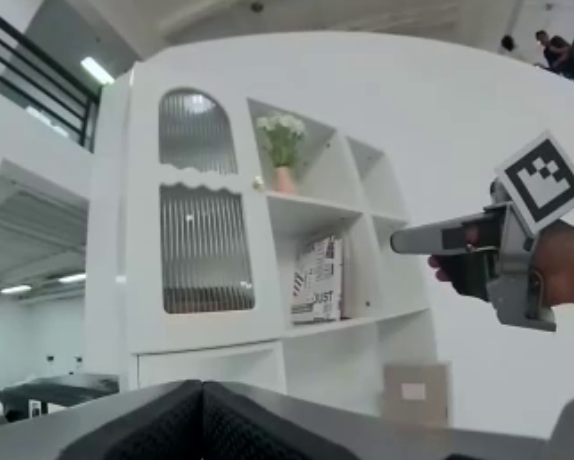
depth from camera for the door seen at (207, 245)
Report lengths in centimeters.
I'd say 48.0cm.
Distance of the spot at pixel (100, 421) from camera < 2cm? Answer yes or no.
no
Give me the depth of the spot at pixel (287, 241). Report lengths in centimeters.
Maybe 95.6cm.
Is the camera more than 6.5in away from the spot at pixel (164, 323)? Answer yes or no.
yes
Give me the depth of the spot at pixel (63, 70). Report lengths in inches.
Its depth is about 70.6in.
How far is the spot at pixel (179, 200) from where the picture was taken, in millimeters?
Depth: 473mm.
